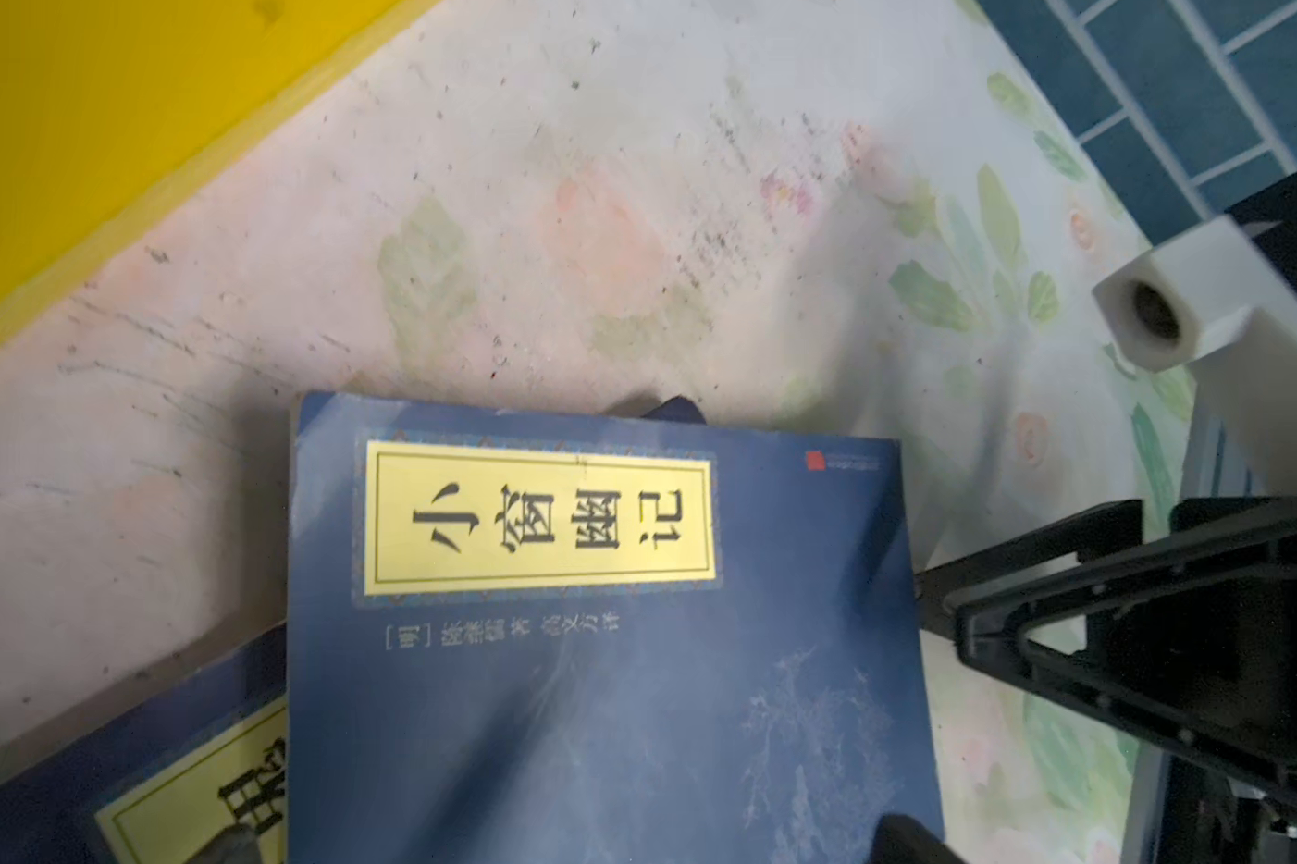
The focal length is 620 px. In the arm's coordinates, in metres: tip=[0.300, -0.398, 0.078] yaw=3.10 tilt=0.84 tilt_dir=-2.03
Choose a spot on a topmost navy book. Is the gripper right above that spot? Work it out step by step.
Topmost navy book: pixel (603, 726)
Going straight down, the gripper lands at: (477, 804)
Gap right in the picture ≈ 0.029 m
Gap up in the picture ≈ 0.013 m
Picture right, in the arm's axes = (cos(yaw), sin(yaw)) = (cos(3.10), sin(3.10)) = (-0.999, 0.042)
Picture up, in the arm's axes = (-sin(yaw), cos(yaw)) = (-0.042, -0.999)
Move = gap right × picture right + gap up × picture up = 0.029 × (-0.999, 0.042) + 0.013 × (-0.042, -0.999) = (-0.030, -0.012) m
New position = tip + move = (0.300, -0.398) + (-0.030, -0.012) = (0.270, -0.410) m
Length of the move = √((-0.030)² + (-0.012)²) = 0.032 m
Lined up (within 0.02 m)? 0.032 ≥ 0.02, so no
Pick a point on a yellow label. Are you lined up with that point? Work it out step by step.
Yellow label: pixel (539, 519)
Going straight down, the gripper lands at: (477, 804)
Gap right in the picture ≈ 0.011 m
Gap up in the picture ≈ 0.055 m
Picture right, in the arm's axes = (cos(yaw), sin(yaw)) = (cos(3.10), sin(3.10)) = (-0.999, 0.042)
Picture up, in the arm's axes = (-sin(yaw), cos(yaw)) = (-0.042, -0.999)
Move = gap right × picture right + gap up × picture up = 0.011 × (-0.999, 0.042) + 0.055 × (-0.042, -0.999) = (-0.013, -0.054) m
New position = tip + move = (0.300, -0.398) + (-0.013, -0.054) = (0.287, -0.452) m
Length of the move = √((-0.013)² + (-0.054)²) = 0.056 m
Lined up (within 0.02 m)? 0.056 ≥ 0.02, so no
